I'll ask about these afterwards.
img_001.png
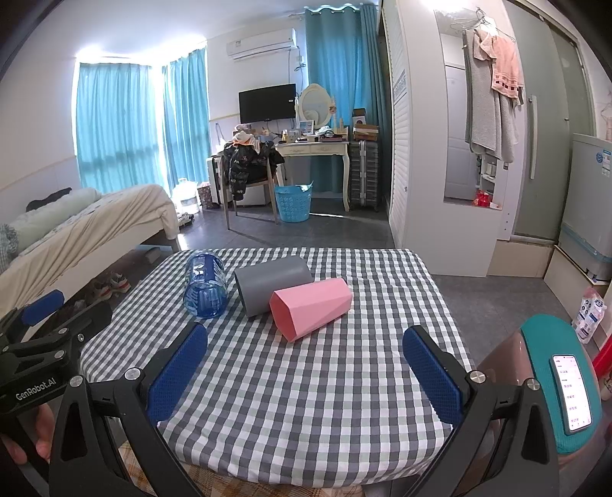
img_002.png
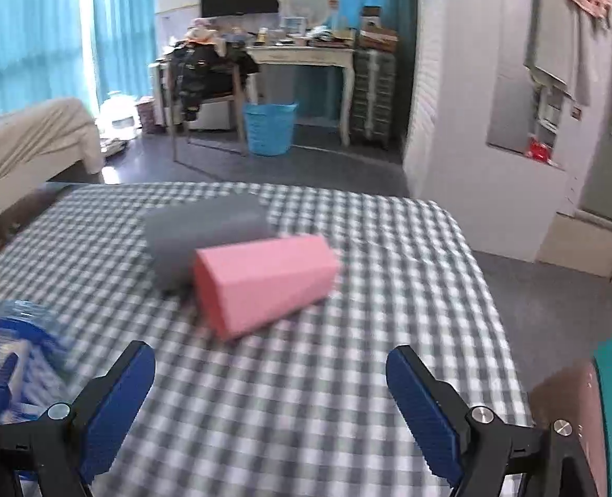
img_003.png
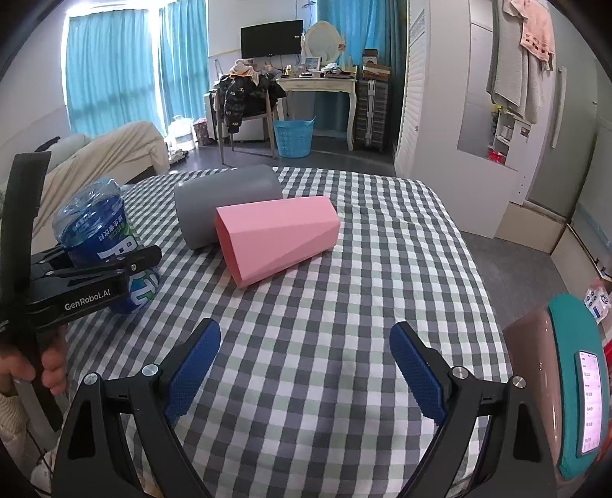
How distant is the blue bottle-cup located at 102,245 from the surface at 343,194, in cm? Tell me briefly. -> approx 28cm
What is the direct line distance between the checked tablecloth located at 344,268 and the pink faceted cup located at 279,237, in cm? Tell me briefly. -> Best guess: 7cm.
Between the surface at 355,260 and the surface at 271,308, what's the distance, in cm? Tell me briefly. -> About 9cm apart.
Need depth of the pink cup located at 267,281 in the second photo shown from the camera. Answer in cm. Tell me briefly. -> The pink cup located at 267,281 in the second photo shown sits about 21cm away.
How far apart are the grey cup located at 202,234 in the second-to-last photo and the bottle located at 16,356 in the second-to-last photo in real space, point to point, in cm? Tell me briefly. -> About 17cm, straight-line.
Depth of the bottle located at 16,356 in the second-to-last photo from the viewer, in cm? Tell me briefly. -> Roughly 13cm.
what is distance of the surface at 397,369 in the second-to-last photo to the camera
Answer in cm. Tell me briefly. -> That's 10cm.
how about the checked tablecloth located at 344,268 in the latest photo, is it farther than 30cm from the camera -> No
